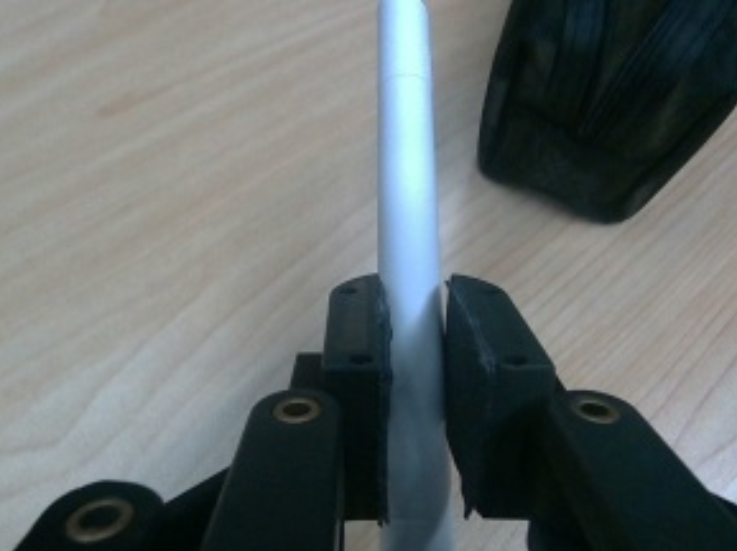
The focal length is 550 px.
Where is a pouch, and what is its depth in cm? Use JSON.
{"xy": [618, 95], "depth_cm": 15.0}
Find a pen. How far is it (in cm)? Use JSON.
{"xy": [404, 192], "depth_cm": 11.6}
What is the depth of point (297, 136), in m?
0.207
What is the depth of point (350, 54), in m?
0.228
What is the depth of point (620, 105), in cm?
15.1
